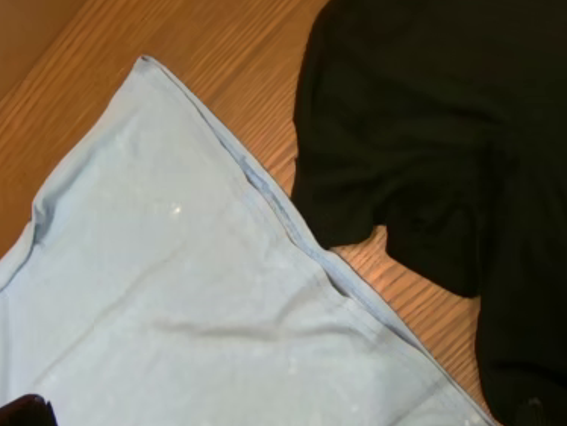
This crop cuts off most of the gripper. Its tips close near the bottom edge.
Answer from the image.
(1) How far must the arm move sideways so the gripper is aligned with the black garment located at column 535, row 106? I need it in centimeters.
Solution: Right 18.0cm.
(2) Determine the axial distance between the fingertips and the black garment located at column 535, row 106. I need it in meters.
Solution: Around 0.291m.
